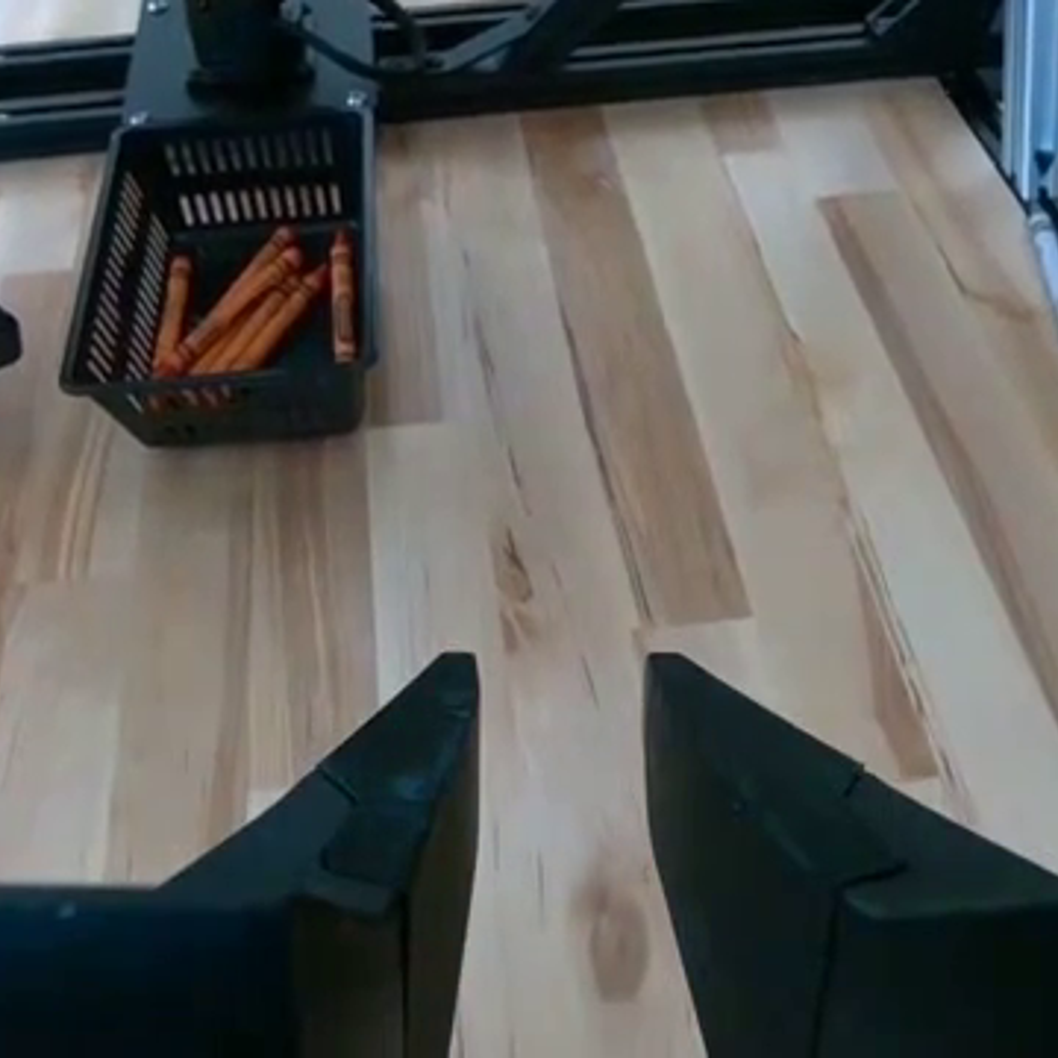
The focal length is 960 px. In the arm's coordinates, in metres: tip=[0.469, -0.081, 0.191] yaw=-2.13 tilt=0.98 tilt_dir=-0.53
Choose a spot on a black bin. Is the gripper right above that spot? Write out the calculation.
Black bin: pixel (218, 180)
Where the gripper would land: (556, 1016)
Offset right in the picture ≈ -0.137 m
Offset up in the picture ≈ 0.337 m
Picture right, in the arm's axes = (cos(yaw), sin(yaw)) = (cos(-2.13), sin(-2.13)) = (-0.531, -0.848)
Picture up, in the arm's axes = (-sin(yaw), cos(yaw)) = (0.848, -0.531)
Move = offset right * picture right + offset up * picture up = -0.137 * (-0.531, -0.848) + 0.337 * (0.848, -0.531) = (0.359, -0.063) m
New position = tip + move = (0.469, -0.081) + (0.359, -0.063) = (0.828, -0.144) m
Length of the move = sqrt(0.359^2 + (-0.063)^2) = 0.364 m
Lined up (within 0.02 m)? 0.364 >= 0.02, so no
